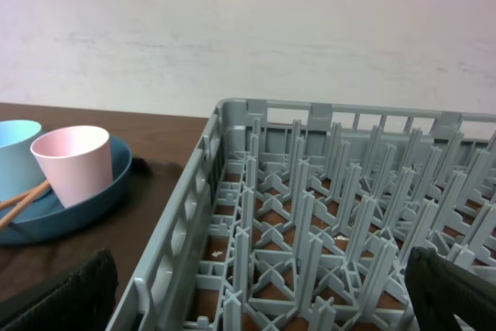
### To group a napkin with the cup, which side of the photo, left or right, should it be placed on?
Left.

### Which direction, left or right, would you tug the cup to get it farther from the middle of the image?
Left.

